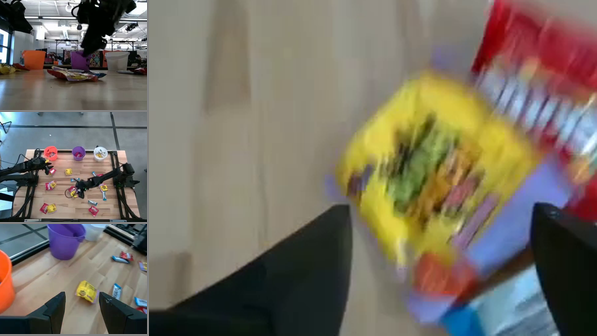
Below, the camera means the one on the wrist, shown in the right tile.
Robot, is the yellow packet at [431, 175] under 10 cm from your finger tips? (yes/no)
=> Yes.
